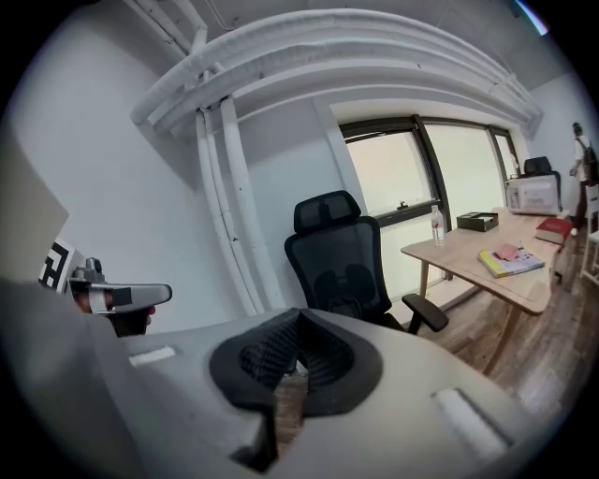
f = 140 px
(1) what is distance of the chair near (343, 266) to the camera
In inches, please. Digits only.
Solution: 28.7
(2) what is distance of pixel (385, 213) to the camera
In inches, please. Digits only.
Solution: 44.3
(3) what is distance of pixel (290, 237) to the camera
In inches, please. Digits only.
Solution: 31.4
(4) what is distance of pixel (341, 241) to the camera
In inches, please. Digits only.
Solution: 29.2
